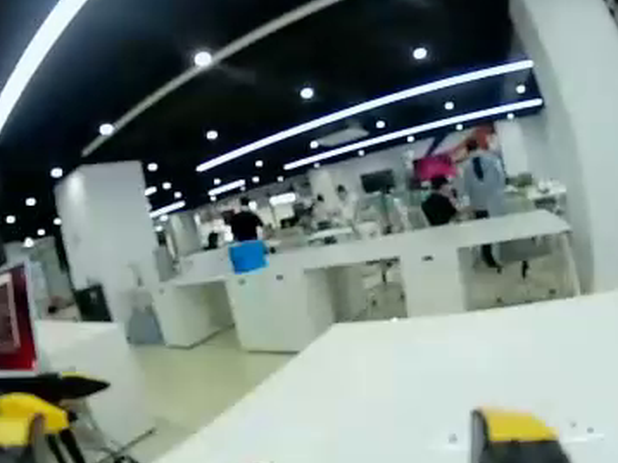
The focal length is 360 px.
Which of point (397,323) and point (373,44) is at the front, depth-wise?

point (397,323)

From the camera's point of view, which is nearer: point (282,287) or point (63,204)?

point (282,287)

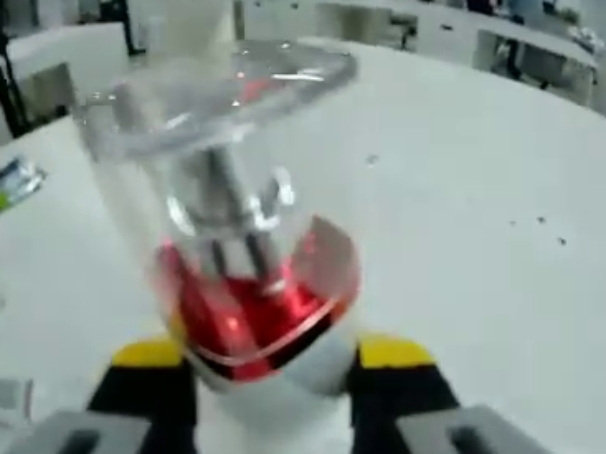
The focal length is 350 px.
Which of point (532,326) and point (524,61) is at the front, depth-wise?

point (532,326)

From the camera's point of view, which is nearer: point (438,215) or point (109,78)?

point (438,215)

